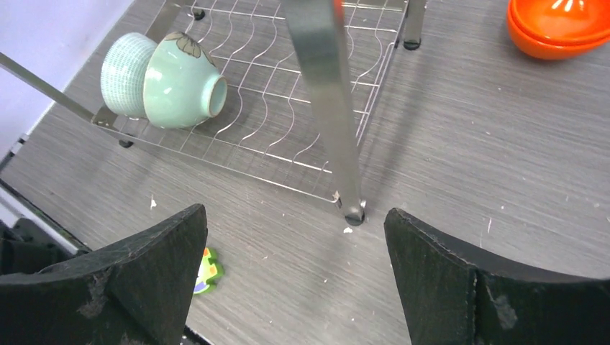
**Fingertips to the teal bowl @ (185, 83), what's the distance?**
262 millimetres

